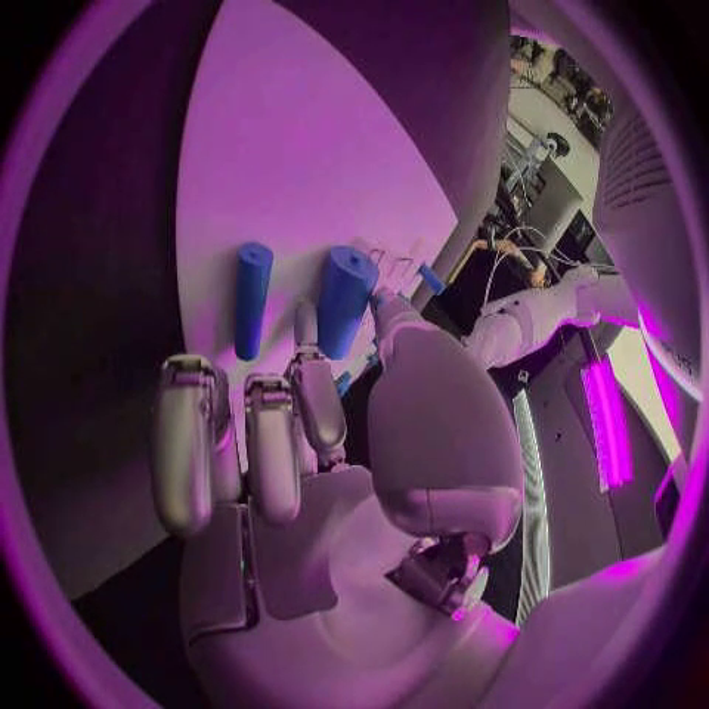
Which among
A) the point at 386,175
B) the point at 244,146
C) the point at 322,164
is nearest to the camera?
the point at 244,146

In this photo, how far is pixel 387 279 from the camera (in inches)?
6.75

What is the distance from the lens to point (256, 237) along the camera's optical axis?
7.5cm

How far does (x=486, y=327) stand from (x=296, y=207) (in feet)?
1.313

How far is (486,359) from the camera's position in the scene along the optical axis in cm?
33.5

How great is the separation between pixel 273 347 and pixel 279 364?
0.92 inches

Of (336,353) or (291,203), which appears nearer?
(291,203)

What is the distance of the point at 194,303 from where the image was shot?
0.069 metres

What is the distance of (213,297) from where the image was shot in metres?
0.076

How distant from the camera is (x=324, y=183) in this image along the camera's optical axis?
0.083m

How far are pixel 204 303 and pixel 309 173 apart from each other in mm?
66

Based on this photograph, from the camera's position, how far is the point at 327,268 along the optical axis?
11.8 centimetres

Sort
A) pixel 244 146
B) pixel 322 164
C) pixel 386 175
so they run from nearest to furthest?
pixel 244 146, pixel 322 164, pixel 386 175

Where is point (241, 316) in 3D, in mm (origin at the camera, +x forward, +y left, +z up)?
(81, 49, 13)

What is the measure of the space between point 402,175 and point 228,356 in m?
0.152

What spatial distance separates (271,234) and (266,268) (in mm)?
19

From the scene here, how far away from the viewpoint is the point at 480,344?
342 mm

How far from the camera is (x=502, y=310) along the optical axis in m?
0.347

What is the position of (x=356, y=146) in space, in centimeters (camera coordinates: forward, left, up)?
(7.9, -0.3, 8.3)

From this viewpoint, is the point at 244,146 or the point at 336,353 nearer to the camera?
the point at 244,146

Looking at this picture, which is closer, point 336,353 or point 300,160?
point 300,160

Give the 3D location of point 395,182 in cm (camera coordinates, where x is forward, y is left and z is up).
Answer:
(11.8, -3.1, 9.7)

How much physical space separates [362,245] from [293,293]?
61mm
